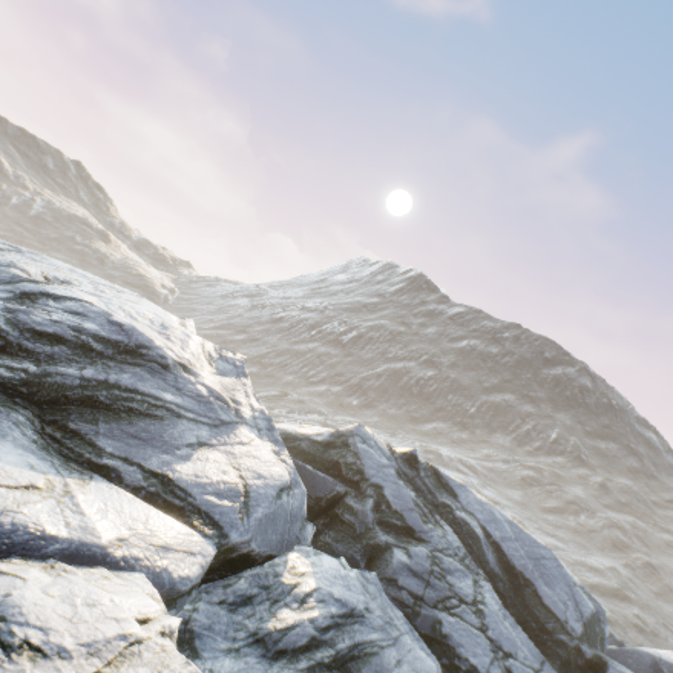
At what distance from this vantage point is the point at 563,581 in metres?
21.2

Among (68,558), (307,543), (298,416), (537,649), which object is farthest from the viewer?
(298,416)

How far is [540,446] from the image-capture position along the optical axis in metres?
83.5

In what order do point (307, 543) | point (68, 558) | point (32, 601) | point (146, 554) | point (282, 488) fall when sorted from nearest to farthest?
point (32, 601) → point (68, 558) → point (146, 554) → point (282, 488) → point (307, 543)

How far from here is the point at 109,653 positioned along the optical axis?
603cm

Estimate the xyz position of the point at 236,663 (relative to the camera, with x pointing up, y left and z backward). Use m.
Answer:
(-6.84, 2.14, -10.47)

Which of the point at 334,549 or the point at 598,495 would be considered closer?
the point at 334,549

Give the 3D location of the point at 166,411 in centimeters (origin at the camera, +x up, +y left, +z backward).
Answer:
(-221, 504, -1415)

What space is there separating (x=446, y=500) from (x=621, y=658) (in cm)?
1198

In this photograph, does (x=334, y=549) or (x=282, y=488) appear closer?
(x=282, y=488)

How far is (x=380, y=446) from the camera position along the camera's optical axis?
21897 mm

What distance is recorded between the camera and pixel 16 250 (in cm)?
1835

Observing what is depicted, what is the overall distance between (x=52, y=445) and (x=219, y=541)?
14.7 feet

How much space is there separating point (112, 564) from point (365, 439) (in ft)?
46.9

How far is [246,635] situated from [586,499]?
68.9 m

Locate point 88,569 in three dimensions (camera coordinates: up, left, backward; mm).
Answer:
(-3842, 4122, -7963)

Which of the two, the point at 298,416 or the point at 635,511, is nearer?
the point at 298,416

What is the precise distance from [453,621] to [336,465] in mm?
7207

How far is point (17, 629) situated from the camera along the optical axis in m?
5.70

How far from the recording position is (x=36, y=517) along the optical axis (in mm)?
8158

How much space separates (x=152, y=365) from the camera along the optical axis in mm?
14845

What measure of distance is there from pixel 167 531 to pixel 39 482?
2.71 meters

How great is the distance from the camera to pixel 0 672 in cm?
524
